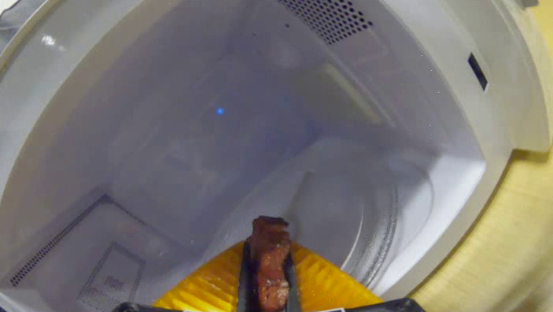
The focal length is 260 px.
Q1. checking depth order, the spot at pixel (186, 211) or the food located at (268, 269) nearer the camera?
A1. the food located at (268, 269)

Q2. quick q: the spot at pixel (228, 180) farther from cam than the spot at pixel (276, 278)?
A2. yes

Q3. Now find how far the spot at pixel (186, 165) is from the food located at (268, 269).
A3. approx. 0.290 m

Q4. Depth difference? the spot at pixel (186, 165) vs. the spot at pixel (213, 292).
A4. approx. 0.271 m

